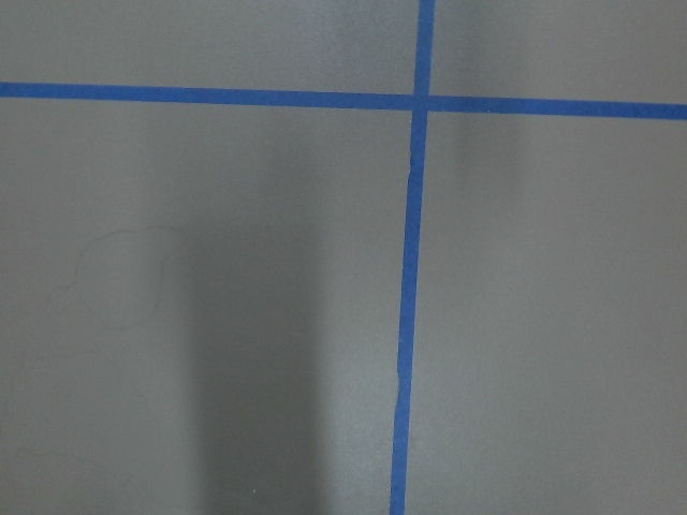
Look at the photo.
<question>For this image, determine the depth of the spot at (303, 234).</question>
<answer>13.0 in.</answer>
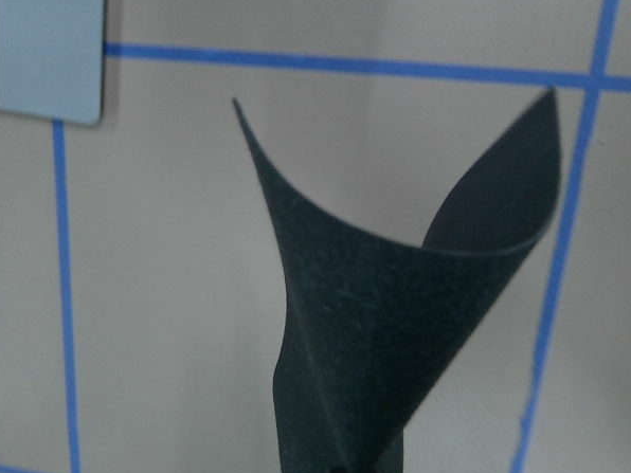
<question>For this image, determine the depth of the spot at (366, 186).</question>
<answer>13.6 in.</answer>
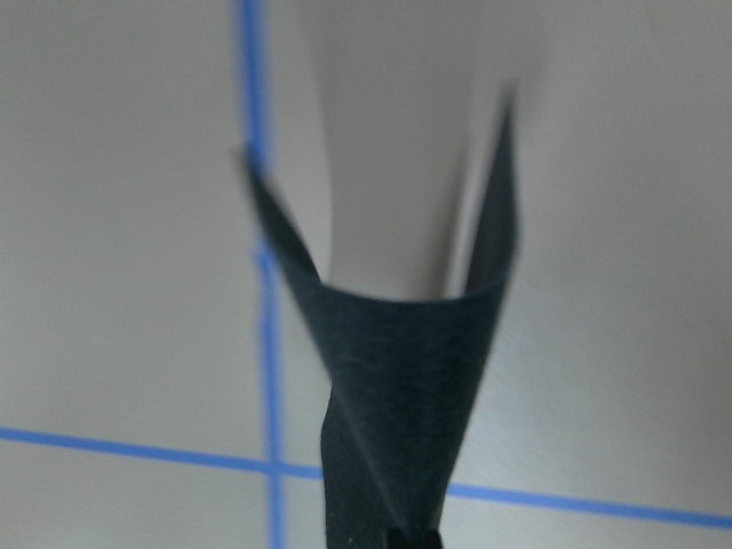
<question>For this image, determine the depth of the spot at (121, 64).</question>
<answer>10.1 in.</answer>
